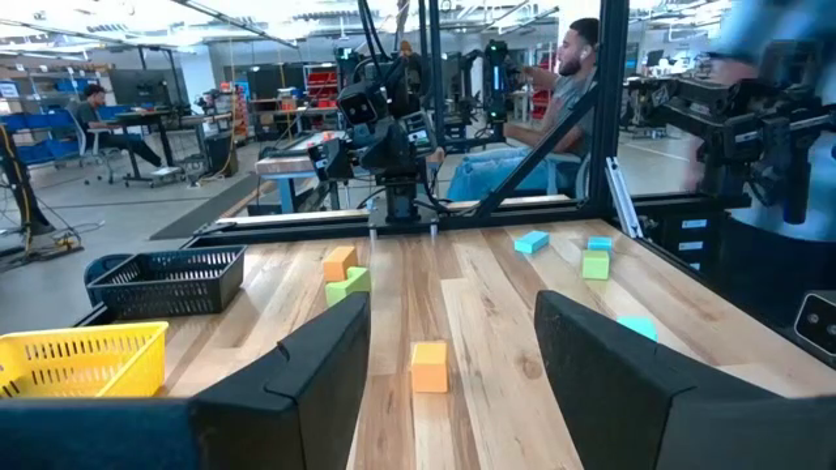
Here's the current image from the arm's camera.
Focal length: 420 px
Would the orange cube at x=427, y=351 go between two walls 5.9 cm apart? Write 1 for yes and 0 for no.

1

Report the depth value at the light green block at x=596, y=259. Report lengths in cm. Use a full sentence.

In this image, the depth of the light green block at x=596, y=259 is roughly 54.4 cm.

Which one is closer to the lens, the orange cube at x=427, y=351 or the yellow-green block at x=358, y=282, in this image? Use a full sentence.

Between the orange cube at x=427, y=351 and the yellow-green block at x=358, y=282, the one that comes first in depth is the orange cube.

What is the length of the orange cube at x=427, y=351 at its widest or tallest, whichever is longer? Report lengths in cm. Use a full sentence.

The maximum extent of the orange cube at x=427, y=351 is roughly 4.2 cm.

